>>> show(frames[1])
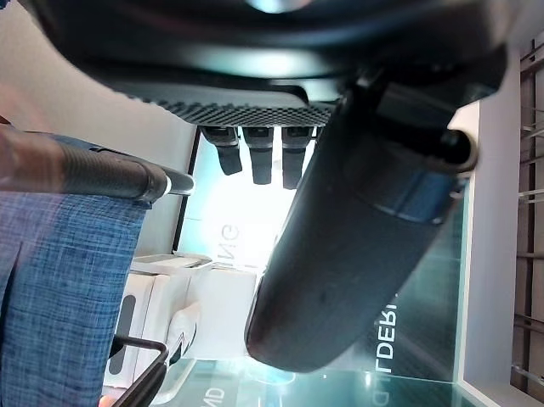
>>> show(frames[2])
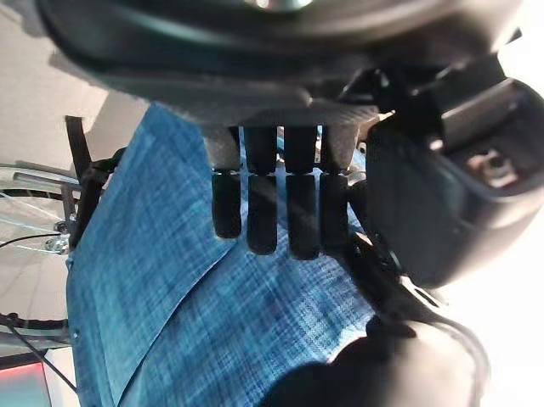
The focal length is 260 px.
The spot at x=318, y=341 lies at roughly 8.3 inches from the camera.
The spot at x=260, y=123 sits 3.5 inches from the camera.
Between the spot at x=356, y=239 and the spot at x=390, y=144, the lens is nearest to the spot at x=390, y=144.
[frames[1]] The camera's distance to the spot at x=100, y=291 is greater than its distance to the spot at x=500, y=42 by 9.2 inches.
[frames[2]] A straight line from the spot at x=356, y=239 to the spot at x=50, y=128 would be 33.4 inches long.
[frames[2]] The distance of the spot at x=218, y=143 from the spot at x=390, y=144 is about 3.3 inches.
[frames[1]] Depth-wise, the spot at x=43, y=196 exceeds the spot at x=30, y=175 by 5.9 inches.
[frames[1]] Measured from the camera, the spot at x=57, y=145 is 6.1 inches away.
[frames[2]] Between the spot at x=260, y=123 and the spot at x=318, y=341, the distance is 7.4 inches.
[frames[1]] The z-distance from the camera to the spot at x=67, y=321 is 10.7 inches.
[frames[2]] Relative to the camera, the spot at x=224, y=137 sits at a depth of 4.7 inches.
